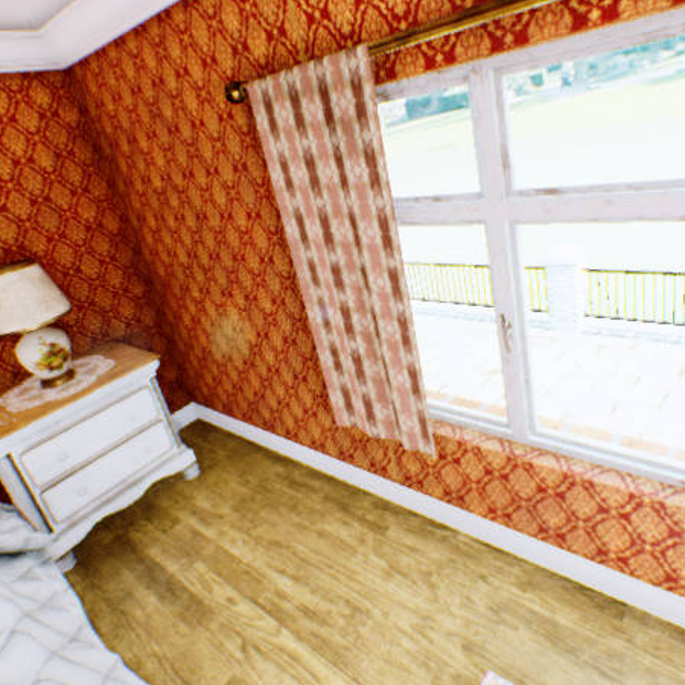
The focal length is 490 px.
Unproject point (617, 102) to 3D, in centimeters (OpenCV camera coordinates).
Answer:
(3734, -3257, 6066)

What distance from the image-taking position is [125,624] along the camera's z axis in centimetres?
285

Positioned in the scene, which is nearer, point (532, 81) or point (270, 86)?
point (270, 86)

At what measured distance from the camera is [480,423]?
2.49 m

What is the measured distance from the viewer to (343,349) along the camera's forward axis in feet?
8.65

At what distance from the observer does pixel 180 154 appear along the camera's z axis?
3004 mm

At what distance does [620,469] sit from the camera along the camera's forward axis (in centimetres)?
205

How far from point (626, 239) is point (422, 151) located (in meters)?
59.4

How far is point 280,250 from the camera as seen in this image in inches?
109

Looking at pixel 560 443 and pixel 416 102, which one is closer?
pixel 560 443

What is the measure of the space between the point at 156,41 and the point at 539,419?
2925 millimetres

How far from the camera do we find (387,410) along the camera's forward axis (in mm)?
2641

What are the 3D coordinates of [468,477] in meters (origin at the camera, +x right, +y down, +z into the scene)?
(0.67, 0.69, 2.57)

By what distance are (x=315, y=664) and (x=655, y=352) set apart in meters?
3.41

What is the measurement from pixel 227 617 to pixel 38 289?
219cm

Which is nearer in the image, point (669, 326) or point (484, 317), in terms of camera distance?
point (669, 326)

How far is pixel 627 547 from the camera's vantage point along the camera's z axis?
6.86 feet

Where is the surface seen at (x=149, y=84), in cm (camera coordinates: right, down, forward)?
(-114, -156, 289)

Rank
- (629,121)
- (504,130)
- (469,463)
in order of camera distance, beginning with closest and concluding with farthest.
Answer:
1. (504,130)
2. (469,463)
3. (629,121)

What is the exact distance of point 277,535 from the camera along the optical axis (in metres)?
3.14

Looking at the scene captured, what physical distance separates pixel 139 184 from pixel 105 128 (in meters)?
0.46

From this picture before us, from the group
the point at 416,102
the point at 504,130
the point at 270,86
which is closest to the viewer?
the point at 504,130

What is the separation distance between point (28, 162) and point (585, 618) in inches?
168
